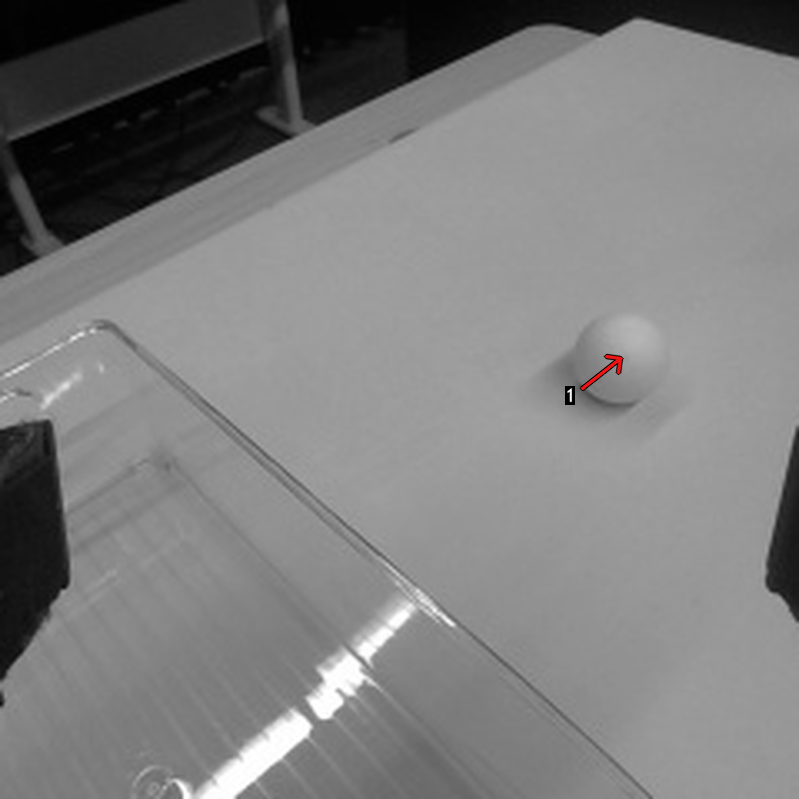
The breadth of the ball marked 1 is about 0.041 metres.
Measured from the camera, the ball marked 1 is 0.297 metres away.
